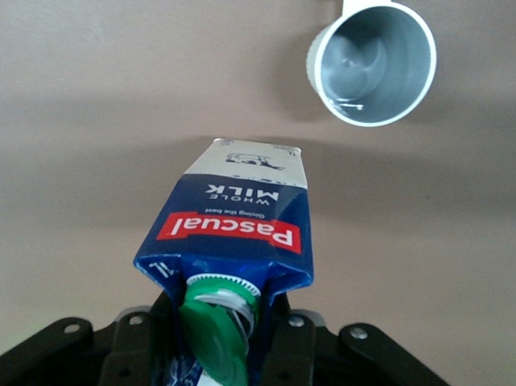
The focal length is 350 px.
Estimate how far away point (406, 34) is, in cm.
25.9
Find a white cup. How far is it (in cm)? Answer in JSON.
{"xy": [371, 61], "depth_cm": 32.3}
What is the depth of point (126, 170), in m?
0.381
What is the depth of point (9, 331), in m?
0.472
